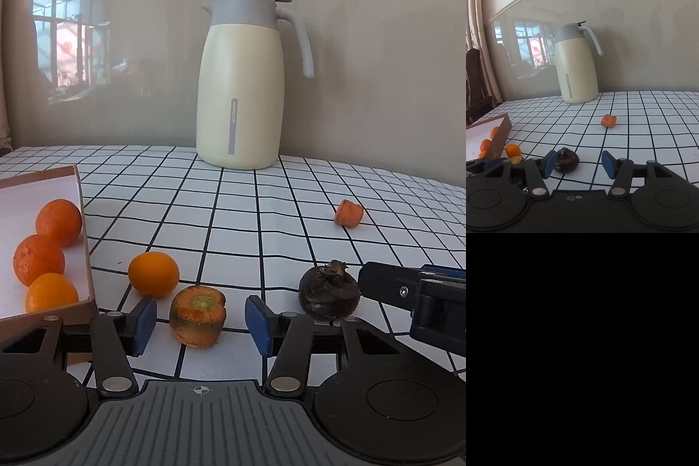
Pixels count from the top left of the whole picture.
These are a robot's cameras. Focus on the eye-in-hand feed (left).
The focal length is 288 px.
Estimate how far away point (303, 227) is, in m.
0.276
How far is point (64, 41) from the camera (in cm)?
45.1
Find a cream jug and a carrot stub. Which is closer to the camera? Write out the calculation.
Cream jug: pixel (240, 82), depth ≈ 34.4 cm
Carrot stub: pixel (198, 320), depth ≈ 13.9 cm
Compare the depths: 13.9 < 34.4
Closer to the camera: carrot stub
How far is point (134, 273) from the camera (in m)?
0.179
